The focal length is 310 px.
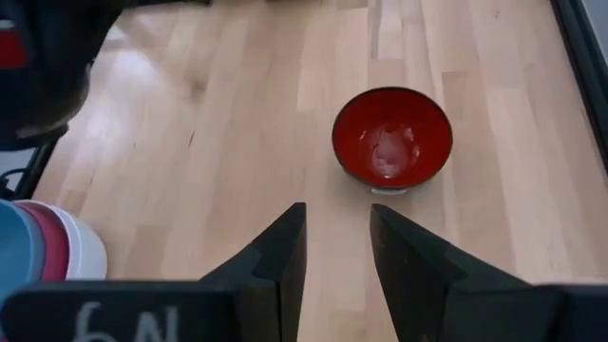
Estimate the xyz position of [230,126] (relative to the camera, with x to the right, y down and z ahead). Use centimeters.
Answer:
(-10.1, -6.1, 42.5)

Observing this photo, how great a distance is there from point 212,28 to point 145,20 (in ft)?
0.472

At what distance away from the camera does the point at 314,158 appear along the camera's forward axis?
0.382 metres

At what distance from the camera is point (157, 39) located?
0.528 metres

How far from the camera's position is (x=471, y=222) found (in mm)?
320

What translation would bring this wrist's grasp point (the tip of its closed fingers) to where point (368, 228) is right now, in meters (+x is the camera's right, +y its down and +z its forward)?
(0.061, 0.044, 0.227)

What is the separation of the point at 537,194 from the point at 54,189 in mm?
611

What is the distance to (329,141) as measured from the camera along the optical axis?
1.278ft

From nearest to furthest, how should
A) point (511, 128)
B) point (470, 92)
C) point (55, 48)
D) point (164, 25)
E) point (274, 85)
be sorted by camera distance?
1. point (55, 48)
2. point (511, 128)
3. point (470, 92)
4. point (274, 85)
5. point (164, 25)

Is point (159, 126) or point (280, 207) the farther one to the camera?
point (159, 126)

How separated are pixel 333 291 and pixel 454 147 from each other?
214 millimetres

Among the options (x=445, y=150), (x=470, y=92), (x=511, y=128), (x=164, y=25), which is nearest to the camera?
(x=445, y=150)

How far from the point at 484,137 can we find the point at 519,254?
134 mm

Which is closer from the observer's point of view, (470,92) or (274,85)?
(470,92)

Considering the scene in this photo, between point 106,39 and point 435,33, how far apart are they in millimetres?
561

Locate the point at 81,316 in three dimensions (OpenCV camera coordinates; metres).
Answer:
(-0.026, 0.017, 0.035)

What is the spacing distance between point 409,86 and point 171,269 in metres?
0.373

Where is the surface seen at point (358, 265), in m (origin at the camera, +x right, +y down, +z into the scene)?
(0.058, 0.099, 0.321)

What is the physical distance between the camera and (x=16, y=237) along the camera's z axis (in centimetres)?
31.9

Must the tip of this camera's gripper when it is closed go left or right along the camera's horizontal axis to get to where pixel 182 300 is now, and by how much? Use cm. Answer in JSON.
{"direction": "left", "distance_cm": 2.4}

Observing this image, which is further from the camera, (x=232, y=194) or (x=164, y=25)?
(x=164, y=25)

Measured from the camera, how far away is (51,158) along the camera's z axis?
1.498ft

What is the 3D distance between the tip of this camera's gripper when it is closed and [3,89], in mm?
218

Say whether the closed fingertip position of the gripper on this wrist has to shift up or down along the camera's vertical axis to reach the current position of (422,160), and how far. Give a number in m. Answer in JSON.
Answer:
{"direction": "up", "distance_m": 0.030}

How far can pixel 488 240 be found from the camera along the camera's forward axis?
31.0cm

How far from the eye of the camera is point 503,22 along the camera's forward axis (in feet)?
1.376

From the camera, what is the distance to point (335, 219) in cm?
34.6
